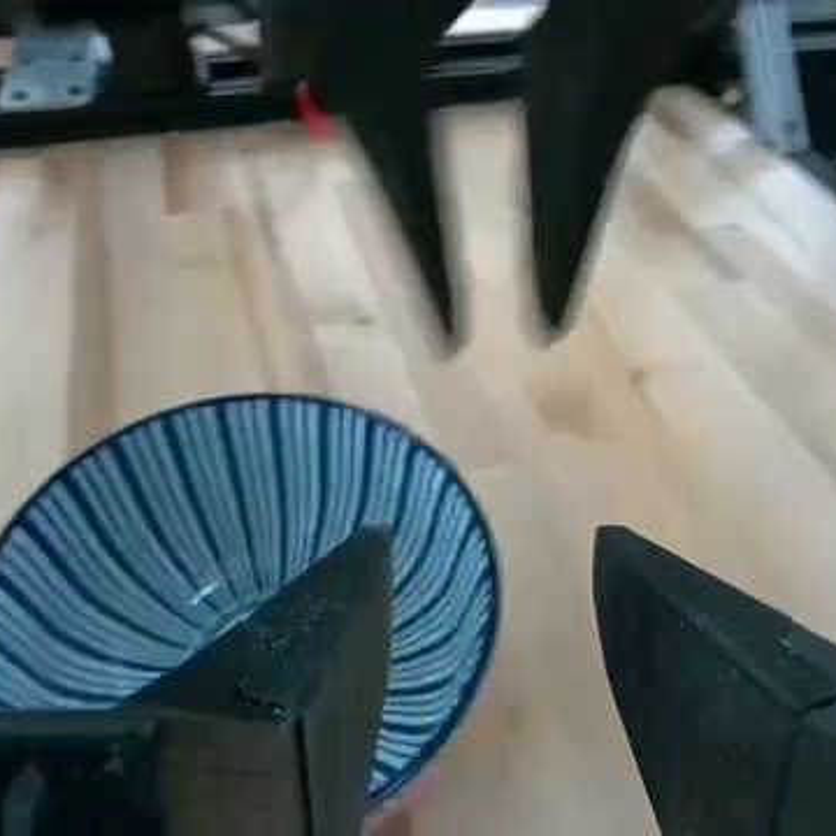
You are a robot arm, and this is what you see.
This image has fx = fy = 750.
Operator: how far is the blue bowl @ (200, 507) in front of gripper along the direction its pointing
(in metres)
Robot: 0.095 metres from the fingertips.
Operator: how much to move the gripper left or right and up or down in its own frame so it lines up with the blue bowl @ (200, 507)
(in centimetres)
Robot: Go 7.4 centimetres left and 3.9 centimetres down.
